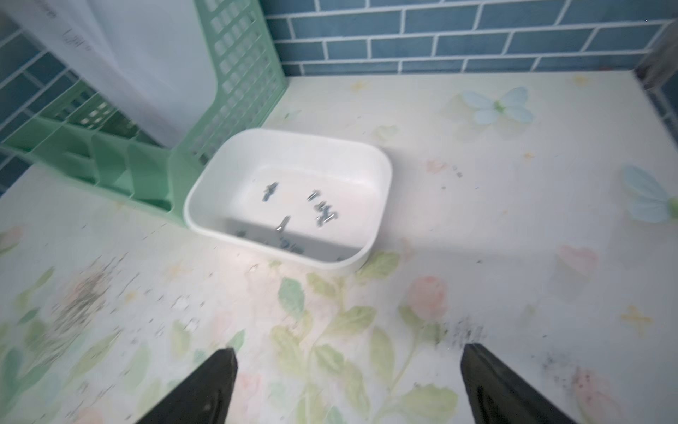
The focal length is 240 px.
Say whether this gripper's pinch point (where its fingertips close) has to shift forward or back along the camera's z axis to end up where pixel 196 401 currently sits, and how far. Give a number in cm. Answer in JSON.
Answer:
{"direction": "back", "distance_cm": 2.5}

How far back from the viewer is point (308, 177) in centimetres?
38.3

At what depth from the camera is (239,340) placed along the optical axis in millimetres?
283

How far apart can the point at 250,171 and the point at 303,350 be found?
269 mm

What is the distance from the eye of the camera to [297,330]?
0.918ft

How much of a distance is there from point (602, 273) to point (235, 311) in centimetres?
43.0

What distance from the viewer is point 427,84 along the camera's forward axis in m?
0.458

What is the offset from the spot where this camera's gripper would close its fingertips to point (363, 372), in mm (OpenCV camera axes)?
(23, 101, 156)

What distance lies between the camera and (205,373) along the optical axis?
78 mm

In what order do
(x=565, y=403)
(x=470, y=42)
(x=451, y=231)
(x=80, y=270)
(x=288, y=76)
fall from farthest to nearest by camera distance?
(x=288, y=76)
(x=470, y=42)
(x=80, y=270)
(x=451, y=231)
(x=565, y=403)

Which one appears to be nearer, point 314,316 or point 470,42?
point 314,316

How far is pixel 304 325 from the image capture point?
281 millimetres

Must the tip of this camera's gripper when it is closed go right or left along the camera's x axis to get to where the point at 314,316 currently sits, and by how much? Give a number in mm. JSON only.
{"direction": "left", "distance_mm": 32}

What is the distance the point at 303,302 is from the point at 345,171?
19.0cm

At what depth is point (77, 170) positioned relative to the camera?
0.415 m

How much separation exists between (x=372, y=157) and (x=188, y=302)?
0.305 metres

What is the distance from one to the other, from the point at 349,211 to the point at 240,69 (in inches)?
11.16

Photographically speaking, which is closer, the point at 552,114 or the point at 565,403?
the point at 565,403

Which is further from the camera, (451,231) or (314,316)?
(451,231)

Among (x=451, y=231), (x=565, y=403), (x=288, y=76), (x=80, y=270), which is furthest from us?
(x=288, y=76)

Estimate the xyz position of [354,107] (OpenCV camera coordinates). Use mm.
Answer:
(27, -196, 455)

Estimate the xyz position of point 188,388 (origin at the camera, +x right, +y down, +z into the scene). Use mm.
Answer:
(-46, 48, 71)

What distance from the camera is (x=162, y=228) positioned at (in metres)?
0.380

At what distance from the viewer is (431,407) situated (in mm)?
231

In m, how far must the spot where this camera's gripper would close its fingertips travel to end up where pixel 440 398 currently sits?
0.203

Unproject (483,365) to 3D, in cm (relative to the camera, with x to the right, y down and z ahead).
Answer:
(4.8, 4.6, 8.0)

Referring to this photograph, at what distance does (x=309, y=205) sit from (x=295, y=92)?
27.6 cm
